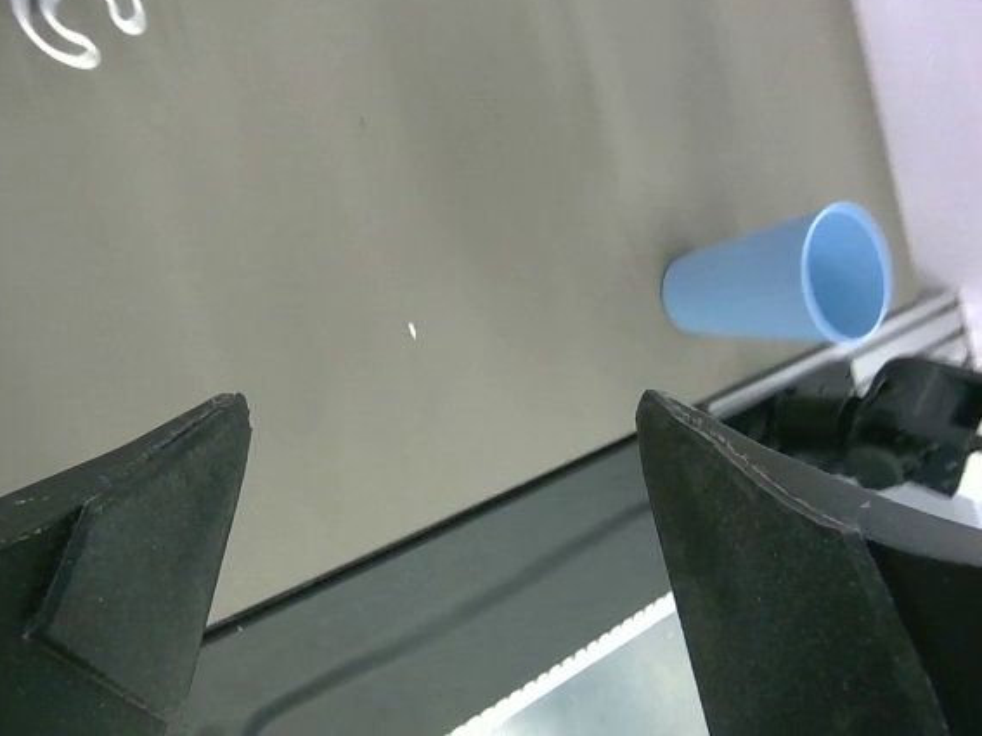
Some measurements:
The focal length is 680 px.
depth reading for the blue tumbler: 17 in
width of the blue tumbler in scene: 3 in
